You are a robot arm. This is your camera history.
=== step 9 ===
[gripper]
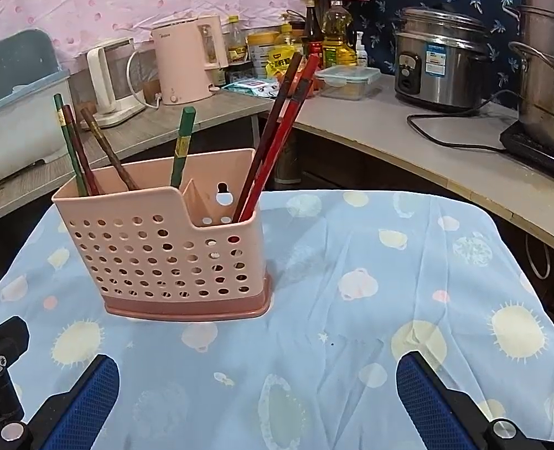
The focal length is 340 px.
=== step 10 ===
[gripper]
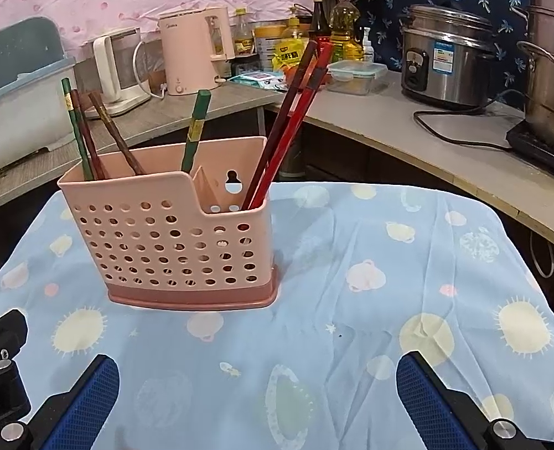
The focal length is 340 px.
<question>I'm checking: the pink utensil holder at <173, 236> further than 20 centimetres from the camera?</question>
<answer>Yes</answer>
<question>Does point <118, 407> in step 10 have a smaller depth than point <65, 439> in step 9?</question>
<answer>No</answer>
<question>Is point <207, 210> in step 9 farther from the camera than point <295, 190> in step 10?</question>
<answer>No</answer>
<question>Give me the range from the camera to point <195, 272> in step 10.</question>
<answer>30.4 centimetres</answer>
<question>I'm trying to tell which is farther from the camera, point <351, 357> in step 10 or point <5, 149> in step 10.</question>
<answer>Point <5, 149> in step 10</answer>
